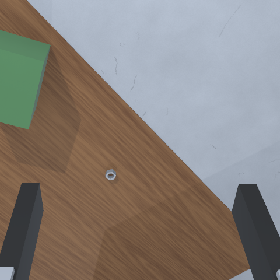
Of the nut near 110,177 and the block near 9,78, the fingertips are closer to the block.
